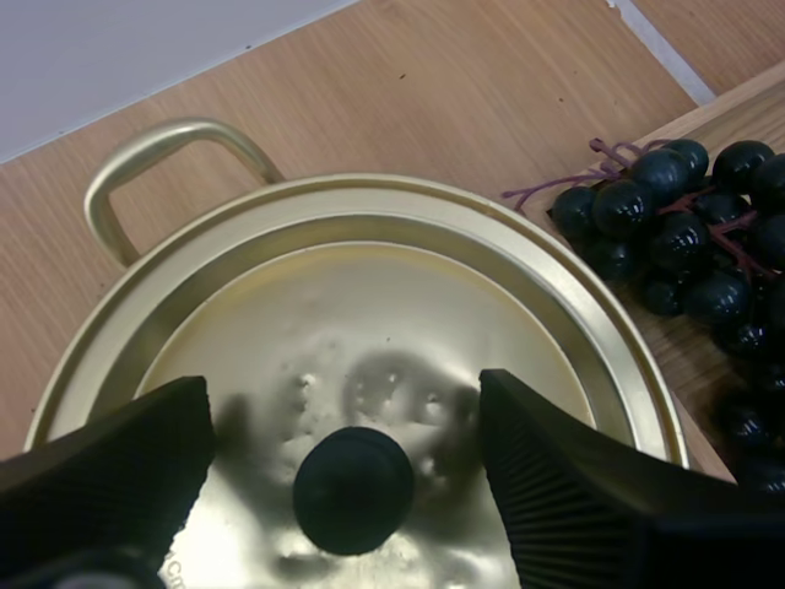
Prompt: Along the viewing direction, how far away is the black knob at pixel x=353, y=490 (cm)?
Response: 9.6

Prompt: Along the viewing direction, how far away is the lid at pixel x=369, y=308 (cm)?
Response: 13.7

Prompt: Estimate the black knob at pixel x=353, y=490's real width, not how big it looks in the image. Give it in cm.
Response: 2.6

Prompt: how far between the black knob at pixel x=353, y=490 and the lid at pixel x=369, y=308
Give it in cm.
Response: 5.4

